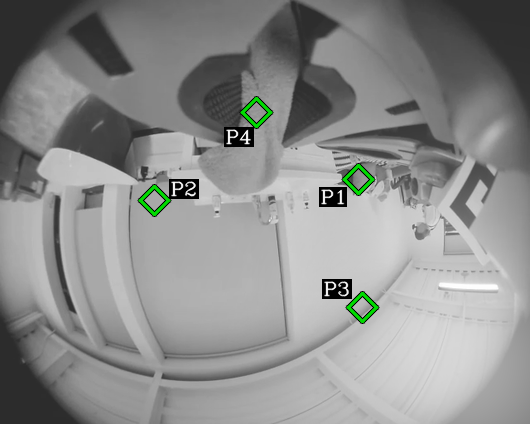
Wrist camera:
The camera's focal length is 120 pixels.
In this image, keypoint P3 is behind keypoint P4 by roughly 131 centimeters.
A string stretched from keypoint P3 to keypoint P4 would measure 263 centimeters.
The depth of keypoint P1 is 134 centimeters.
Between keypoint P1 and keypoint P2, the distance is 232 centimeters.
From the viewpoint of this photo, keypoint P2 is 101 centimeters away.
